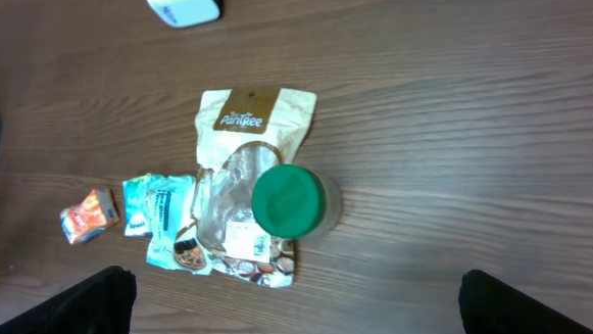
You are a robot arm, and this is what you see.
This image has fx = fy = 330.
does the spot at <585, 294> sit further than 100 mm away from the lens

Yes.

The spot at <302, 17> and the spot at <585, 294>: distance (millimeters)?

Looks like 406 mm.

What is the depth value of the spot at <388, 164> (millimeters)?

It's 351 mm away.

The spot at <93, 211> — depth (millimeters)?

452 mm.

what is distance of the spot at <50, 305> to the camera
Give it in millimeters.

70 mm or so.

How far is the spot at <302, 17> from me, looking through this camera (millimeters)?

Depth: 415 mm.

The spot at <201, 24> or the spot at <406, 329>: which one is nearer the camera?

That's the spot at <406, 329>.

